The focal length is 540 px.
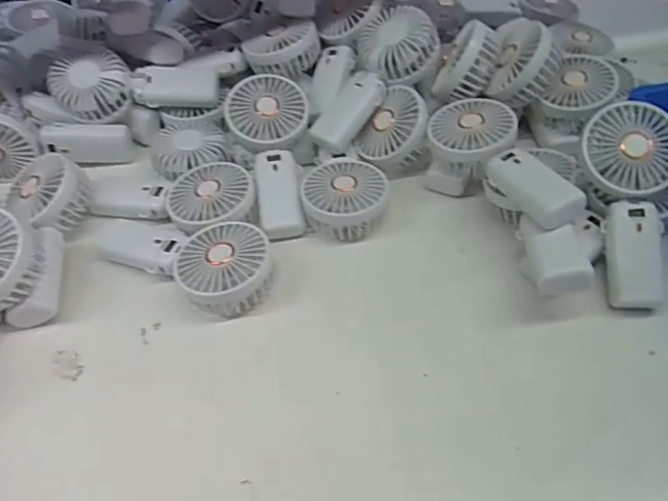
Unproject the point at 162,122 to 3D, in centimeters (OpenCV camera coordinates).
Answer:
(-20.6, -15.4, 65.5)

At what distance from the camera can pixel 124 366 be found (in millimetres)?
475

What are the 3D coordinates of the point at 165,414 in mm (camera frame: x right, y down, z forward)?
(-136, 133, 443)

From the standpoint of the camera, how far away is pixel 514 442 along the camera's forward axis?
0.398 m

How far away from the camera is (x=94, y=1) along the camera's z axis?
757 millimetres

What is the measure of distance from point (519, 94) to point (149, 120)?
42.9 cm

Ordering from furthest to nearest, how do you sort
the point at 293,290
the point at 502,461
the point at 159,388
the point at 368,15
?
the point at 368,15
the point at 293,290
the point at 159,388
the point at 502,461

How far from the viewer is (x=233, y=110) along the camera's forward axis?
0.581 meters

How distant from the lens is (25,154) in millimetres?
621

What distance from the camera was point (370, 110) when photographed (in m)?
0.580

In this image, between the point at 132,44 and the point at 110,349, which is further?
the point at 132,44

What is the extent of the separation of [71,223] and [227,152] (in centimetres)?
17.9

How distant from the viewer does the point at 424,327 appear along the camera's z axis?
45.4 cm

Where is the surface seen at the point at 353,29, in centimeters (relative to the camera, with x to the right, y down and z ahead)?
(2.3, -25.6, 61.8)

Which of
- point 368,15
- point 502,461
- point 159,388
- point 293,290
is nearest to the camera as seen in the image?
point 502,461

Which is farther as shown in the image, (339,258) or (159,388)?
(339,258)

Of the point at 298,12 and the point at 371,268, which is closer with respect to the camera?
the point at 371,268

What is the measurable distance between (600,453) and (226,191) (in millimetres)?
402

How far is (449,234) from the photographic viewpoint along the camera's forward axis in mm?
542

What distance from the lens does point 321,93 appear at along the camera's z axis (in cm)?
61.9

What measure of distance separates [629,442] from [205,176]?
1.472 ft

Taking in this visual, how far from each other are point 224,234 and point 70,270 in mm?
166

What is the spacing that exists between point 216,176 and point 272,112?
0.093 meters
